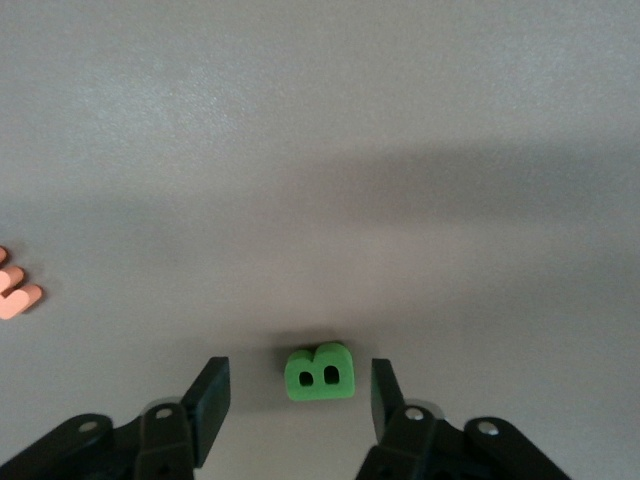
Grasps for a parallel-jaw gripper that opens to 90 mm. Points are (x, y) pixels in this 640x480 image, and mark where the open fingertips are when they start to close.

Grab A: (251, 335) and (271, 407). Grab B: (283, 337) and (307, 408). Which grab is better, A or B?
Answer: B

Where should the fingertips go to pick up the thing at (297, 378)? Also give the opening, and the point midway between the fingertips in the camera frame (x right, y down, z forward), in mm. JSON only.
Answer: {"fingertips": [[315, 323], [324, 410]], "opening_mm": 47, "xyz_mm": [-1, 58, 181]}

